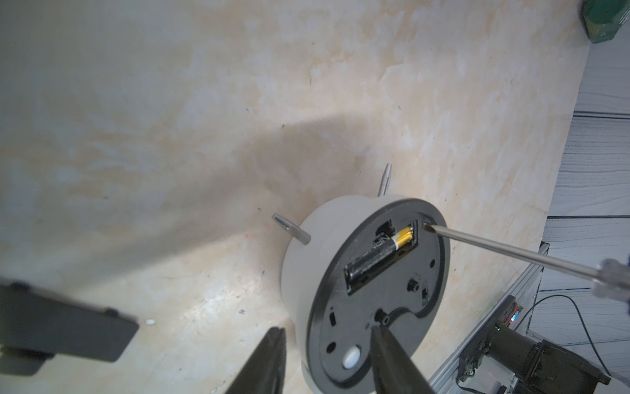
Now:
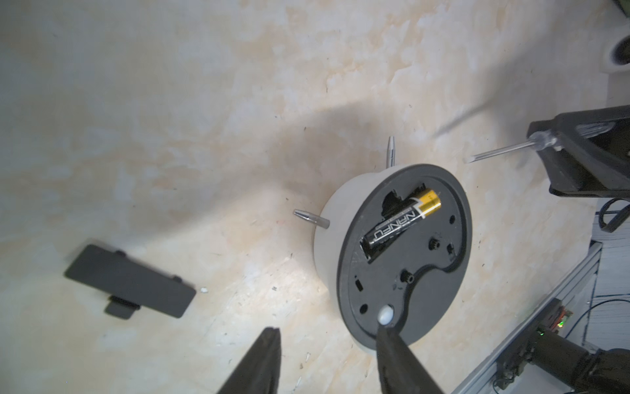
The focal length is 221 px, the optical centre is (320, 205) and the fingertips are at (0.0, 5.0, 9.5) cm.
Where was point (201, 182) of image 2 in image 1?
[144, 188]
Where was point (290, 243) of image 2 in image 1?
[262, 260]
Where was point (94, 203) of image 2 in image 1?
out of view
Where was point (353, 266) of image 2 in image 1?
[332, 296]
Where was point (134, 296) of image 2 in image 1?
[44, 343]
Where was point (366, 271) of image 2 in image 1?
[343, 304]
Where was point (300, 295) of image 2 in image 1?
[272, 316]
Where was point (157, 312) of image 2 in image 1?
[81, 358]
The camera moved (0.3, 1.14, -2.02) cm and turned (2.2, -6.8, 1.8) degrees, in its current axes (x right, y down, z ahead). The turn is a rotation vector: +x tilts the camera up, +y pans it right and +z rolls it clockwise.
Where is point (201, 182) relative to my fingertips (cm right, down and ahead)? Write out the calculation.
In image 1: (144, 188)
Lens distortion: small
Without the rotation = (144, 188) rotated by (-2.2, 6.8, -1.8) degrees = (183, 202)
Shift in y = 202 - 182 = 20 px
Pixels from centre = 202 - 205 = -3 px
Depth = (focal length * move down - pixels from centre * move ahead) / shift = (221 * 1.14 - (-3) * (-2.02)) / 20 = (251.94 - 6.06) / 20 = 245.88 / 20 = 12.3 cm
Right of the camera = (x - centre x) * depth / focal length = (201 - 320) * 12.3 / 221 = -6.6 cm
Down from the camera = (y - centre y) * depth / focal length = (182 - 205) * 12.3 / 221 = -1.3 cm
From the fingertips = (right, down, depth) - fingertips = (-6.6, -1.3, 12.3) - (0.0, 5.0, 9.5) = (-6.6, -6.3, 2.8) cm
Is that point where the fingertips would close? no
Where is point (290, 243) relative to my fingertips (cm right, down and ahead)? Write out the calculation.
In image 1: (262, 260)
Lens distortion: small
Without the rotation = (262, 260) rotated by (-2.2, 6.8, -1.8) degrees = (291, 269)
Shift in y = 269 - 243 = 26 px
Pixels from centre = 269 - 205 = 64 px
Depth = (focal length * move down - pixels from centre * move ahead) / shift = (221 * 1.14 - 64 * (-2.02)) / 26 = (251.94 - (-129.28)) / 26 = 381.22 / 26 = 14.7 cm
Right of the camera = (x - centre x) * depth / focal length = (290 - 320) * 14.7 / 221 = -2.0 cm
Down from the camera = (y - centre y) * depth / focal length = (243 - 205) * 14.7 / 221 = 2.5 cm
From the fingertips = (right, down, depth) - fingertips = (-2.0, 2.5, 14.7) - (0.0, 5.0, 9.5) = (-2.0, -2.5, 5.2) cm
Is that point where the fingertips would close? no
